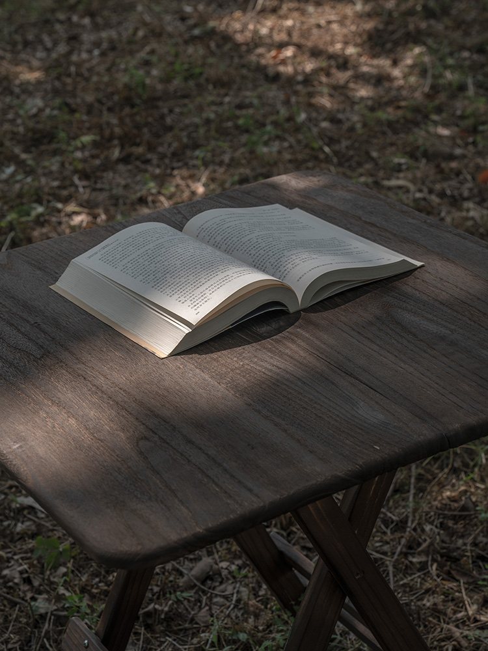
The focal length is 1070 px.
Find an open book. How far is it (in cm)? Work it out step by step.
Pixel: (218, 272)
Opposite edges: (52, 288), (416, 262)
Size in the image = sqrt((416 - 52)^2 + (288 - 262)^2) = 365 px
True size: about 29.0 cm
Depth = focal length * true size / size in the image = 1070 * 29.0 / 365 = 85.0 cm
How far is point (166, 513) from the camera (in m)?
0.668
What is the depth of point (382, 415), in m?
0.739
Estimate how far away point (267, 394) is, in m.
0.758
